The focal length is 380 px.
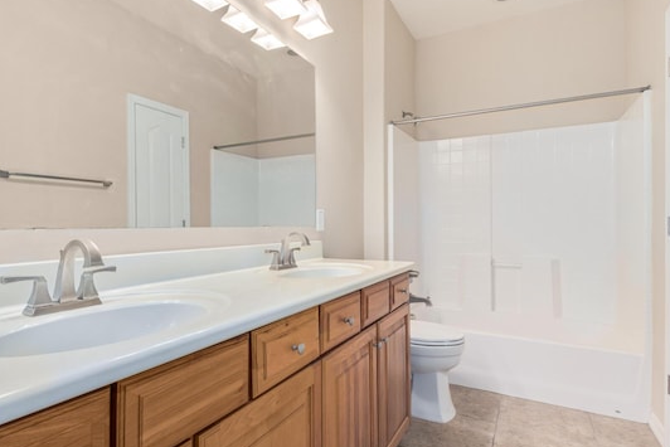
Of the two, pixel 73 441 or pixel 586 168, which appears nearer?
pixel 73 441

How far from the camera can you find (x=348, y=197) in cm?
241

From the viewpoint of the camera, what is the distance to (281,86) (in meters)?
1.88

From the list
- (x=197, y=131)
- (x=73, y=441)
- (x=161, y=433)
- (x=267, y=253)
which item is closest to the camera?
(x=73, y=441)

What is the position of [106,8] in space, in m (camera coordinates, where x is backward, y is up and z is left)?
(-1.11, 0.63, 0.67)

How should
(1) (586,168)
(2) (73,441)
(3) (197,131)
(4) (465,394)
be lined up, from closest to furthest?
(2) (73,441), (3) (197,131), (4) (465,394), (1) (586,168)

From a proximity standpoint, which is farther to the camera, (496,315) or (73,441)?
(496,315)

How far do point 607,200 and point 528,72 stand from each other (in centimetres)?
111

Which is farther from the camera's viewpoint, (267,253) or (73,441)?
(267,253)

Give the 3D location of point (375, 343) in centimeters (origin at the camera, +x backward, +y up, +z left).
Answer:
(-139, -43, -15)

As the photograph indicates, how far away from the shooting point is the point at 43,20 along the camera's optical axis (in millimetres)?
952

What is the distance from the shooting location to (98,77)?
42.4 inches

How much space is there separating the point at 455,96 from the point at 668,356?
2.25 meters

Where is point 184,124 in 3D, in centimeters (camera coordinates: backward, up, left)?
(-136, 36, 54)

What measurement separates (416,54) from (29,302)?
10.8 feet

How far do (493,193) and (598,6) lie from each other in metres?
1.45

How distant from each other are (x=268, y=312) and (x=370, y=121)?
2040mm

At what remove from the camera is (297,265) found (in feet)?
5.81

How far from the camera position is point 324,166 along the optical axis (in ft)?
7.07

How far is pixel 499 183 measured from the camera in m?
3.01

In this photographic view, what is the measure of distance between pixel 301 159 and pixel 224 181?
0.54 meters

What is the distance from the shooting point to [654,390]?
1968 millimetres

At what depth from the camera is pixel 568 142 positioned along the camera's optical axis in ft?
9.27
